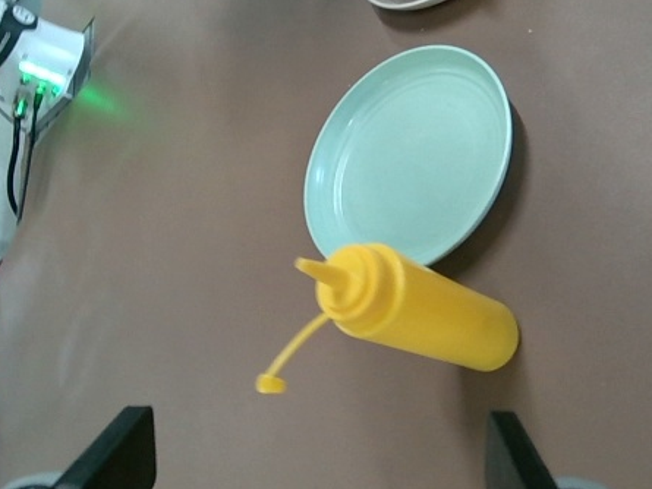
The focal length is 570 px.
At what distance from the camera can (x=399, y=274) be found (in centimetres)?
27.1

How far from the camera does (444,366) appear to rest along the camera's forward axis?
1.278 feet

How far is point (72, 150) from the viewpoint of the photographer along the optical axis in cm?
102.0

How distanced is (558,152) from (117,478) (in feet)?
1.107

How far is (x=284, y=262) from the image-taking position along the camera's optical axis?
538 mm

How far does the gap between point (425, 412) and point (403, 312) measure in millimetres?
147

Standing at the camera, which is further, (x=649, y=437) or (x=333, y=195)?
(x=333, y=195)

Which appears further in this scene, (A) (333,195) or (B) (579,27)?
(A) (333,195)

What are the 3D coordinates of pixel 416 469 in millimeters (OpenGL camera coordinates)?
(61, -150, -382)

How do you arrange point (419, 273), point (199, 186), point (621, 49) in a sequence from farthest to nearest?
point (199, 186) > point (621, 49) > point (419, 273)

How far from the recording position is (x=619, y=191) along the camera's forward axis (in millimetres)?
339

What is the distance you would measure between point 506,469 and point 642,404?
0.726 feet

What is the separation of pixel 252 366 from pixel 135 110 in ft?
1.740

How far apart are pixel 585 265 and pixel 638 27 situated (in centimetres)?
16.8

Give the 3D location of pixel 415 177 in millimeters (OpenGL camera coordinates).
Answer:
(72, 54, -449)

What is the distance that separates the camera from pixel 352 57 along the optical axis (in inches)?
22.06

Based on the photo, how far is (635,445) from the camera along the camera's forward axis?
11.67 inches

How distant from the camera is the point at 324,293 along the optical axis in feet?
0.895

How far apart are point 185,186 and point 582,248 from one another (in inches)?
19.63

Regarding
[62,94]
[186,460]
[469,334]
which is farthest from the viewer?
[62,94]

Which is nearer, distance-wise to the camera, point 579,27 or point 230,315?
point 579,27

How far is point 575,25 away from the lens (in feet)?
1.293

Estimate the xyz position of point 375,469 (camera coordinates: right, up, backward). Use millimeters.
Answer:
(36, -158, -405)
